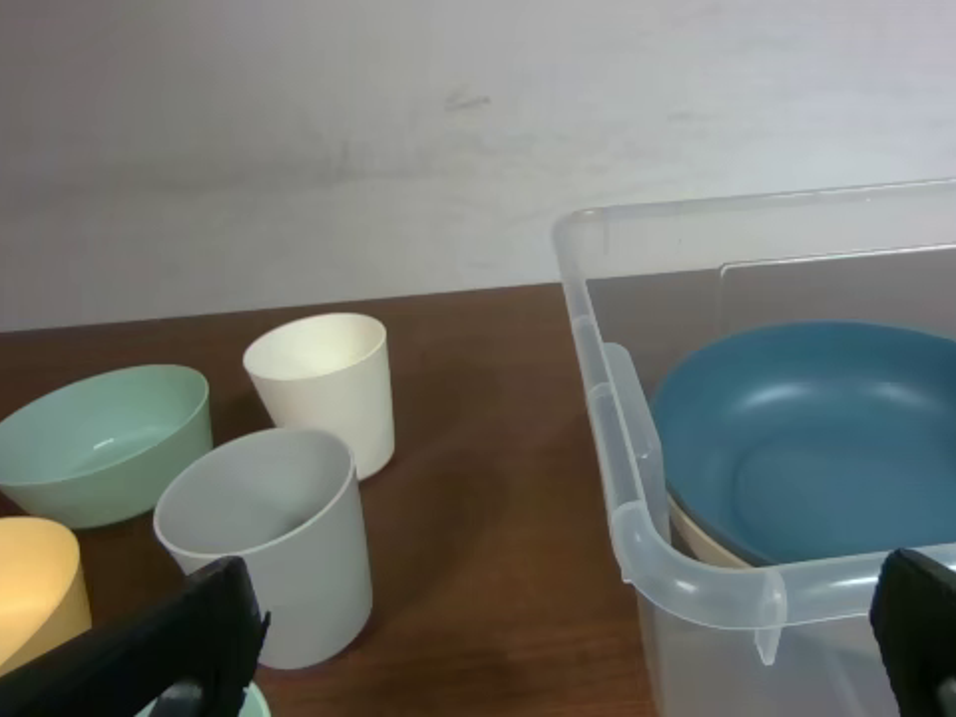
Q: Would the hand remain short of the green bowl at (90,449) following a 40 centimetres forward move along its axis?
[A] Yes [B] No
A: [B]
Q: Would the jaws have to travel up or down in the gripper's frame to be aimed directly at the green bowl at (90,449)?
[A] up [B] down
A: [B]
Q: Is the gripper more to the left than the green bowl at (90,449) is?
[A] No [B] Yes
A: [A]
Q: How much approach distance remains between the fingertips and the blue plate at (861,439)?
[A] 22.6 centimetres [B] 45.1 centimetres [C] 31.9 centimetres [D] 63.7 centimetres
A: [A]
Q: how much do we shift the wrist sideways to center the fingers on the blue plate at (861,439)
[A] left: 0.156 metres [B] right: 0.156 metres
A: [B]
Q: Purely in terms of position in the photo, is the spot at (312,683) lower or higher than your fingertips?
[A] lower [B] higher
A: [A]
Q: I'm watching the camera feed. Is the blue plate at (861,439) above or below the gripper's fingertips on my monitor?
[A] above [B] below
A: [A]
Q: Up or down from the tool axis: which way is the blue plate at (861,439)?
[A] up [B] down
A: [B]
